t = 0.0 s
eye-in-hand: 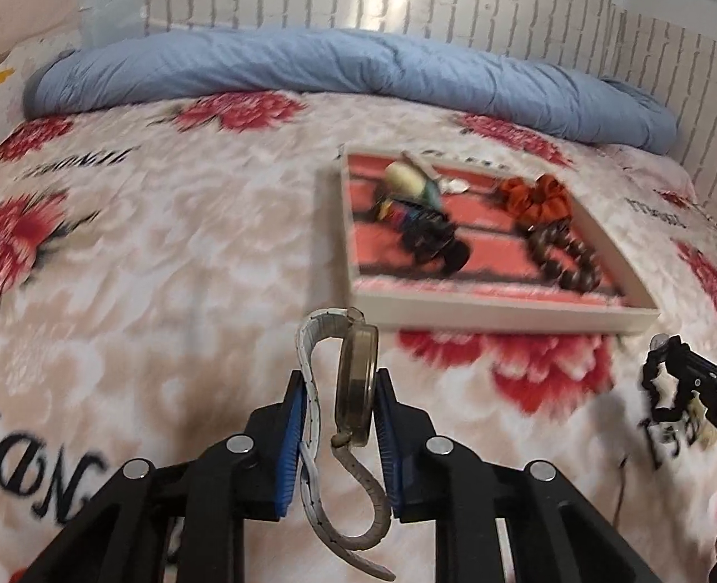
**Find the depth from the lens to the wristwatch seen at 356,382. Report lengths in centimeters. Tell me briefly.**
10.1 centimeters.

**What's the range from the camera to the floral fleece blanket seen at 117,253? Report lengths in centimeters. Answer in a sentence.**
It's about 24.6 centimeters away.

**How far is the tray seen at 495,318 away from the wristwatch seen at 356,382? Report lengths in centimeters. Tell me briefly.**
roughly 16.2 centimeters

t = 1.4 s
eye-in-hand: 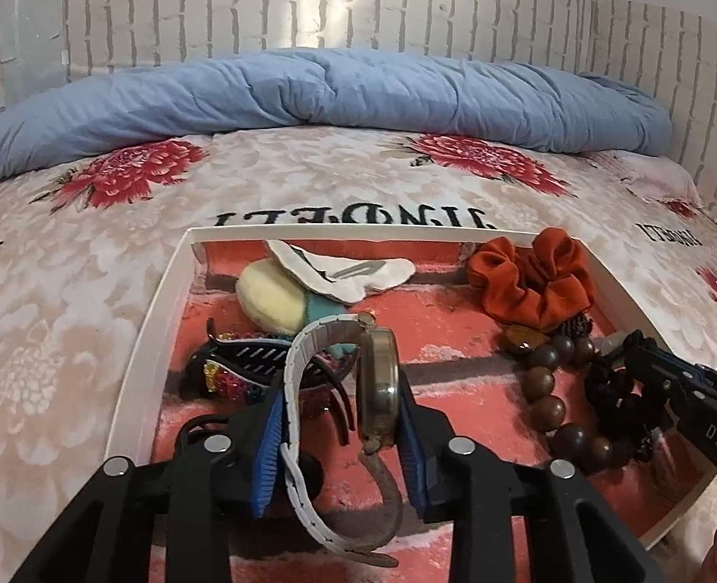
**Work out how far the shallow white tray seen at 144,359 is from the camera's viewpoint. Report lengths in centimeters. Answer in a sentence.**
The depth is 13.6 centimeters.

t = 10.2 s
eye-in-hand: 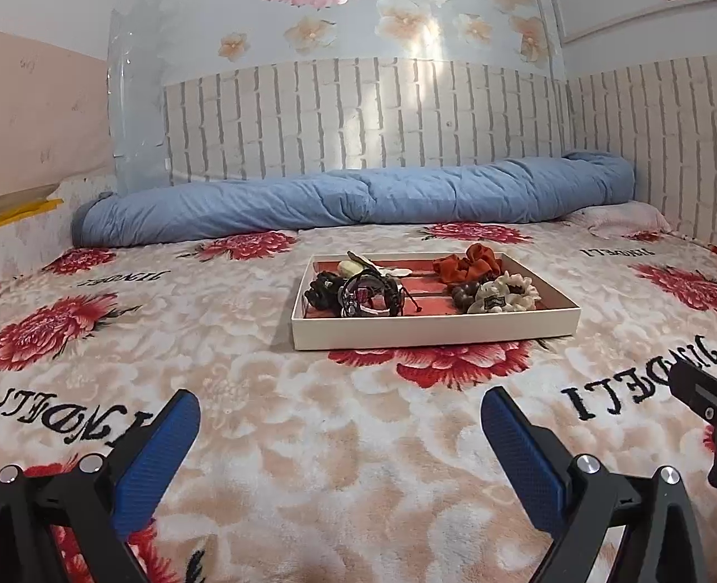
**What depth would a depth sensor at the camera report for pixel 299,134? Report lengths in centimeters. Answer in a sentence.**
It's about 124.4 centimeters away.

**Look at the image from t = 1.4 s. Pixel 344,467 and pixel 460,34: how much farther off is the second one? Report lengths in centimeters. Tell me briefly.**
Close to 69.3 centimeters.

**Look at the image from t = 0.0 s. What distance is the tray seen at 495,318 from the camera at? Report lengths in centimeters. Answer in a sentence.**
The camera is 23.0 centimeters from the tray seen at 495,318.

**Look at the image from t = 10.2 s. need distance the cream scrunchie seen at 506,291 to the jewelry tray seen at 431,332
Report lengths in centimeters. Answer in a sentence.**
I get 12.1 centimeters.

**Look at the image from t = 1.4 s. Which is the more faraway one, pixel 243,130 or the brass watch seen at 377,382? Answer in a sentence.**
Pixel 243,130, it's more distant.

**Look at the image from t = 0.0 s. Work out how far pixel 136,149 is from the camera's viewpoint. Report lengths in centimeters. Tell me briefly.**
Approximately 40.5 centimeters.

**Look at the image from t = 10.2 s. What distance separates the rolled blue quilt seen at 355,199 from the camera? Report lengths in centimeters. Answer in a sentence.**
It's 93.3 centimeters away.

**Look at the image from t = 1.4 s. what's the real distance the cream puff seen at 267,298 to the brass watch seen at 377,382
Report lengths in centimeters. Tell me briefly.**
Just about 8.2 centimeters.

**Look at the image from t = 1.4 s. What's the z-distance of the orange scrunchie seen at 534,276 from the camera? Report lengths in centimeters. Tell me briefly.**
22.0 centimeters, roughly.

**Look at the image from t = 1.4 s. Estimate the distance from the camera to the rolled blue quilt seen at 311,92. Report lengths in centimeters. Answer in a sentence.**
Its depth is about 52.3 centimeters.

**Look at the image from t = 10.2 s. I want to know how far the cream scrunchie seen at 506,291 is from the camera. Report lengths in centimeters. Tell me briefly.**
Around 38.4 centimeters.

